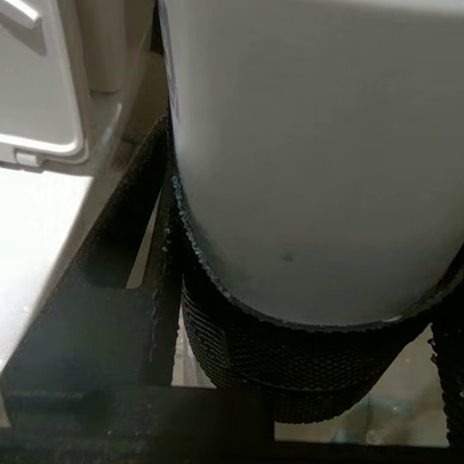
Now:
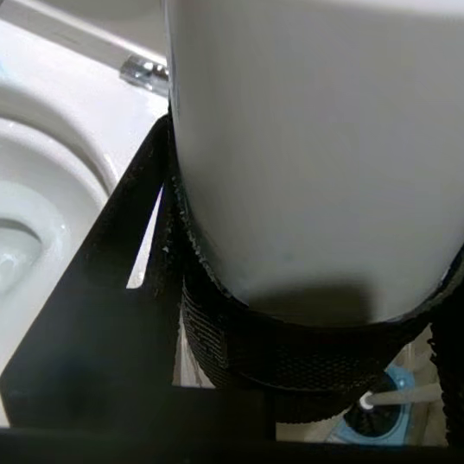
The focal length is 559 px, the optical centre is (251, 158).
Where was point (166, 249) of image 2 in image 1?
on the gripper
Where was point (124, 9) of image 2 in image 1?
out of view
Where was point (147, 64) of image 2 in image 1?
out of view
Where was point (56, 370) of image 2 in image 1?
on the gripper
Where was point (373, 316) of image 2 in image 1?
on the gripper
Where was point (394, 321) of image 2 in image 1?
on the gripper
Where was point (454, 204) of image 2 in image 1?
on the gripper
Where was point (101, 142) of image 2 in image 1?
out of view
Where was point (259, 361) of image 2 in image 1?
on the gripper
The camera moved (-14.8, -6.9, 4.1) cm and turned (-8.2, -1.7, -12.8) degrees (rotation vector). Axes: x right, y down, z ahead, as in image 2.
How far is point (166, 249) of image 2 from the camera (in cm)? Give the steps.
Same point in image 1: it moves with the camera, so can't triangulate
Depth by eye ≈ 9.2 cm
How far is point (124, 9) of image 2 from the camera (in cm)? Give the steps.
Same point in image 1: out of view, so can't triangulate
Depth by eye ≈ 40.6 cm
